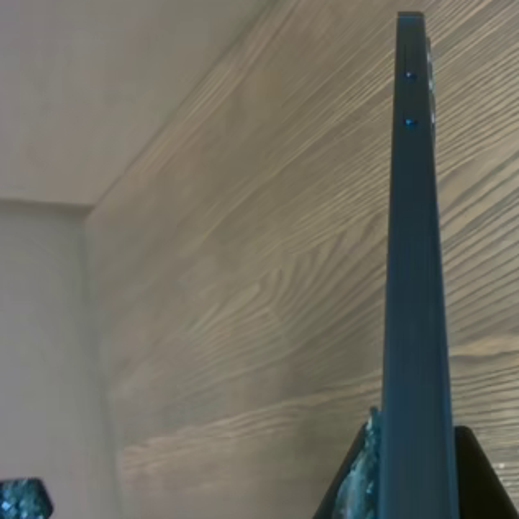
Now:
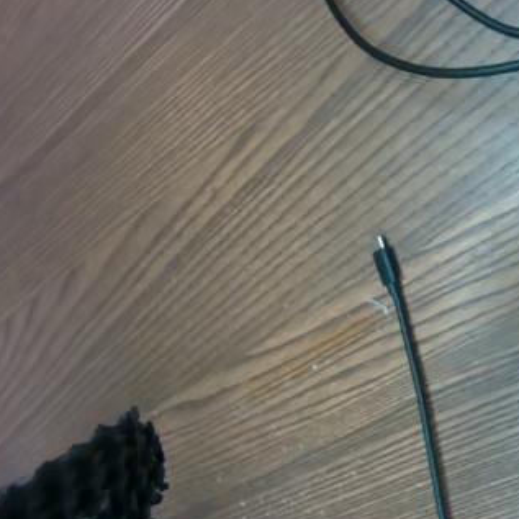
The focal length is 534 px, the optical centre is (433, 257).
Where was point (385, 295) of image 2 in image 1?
out of view
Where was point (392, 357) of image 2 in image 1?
out of view
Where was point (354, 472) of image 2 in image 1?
out of view
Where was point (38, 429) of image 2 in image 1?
[324, 347]
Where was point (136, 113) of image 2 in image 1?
[465, 75]
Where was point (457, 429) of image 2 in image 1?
out of view
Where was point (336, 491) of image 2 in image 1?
out of view
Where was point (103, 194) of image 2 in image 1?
hidden
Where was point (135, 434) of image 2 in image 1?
on the gripper
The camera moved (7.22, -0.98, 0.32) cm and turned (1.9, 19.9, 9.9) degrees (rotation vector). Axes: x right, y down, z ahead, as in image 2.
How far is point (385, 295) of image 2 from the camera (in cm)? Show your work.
Match in image 1: out of view, so can't triangulate
Estimated depth: about 30.3 cm
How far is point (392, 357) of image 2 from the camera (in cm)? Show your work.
Match in image 1: out of view, so can't triangulate
Estimated depth: about 30.4 cm
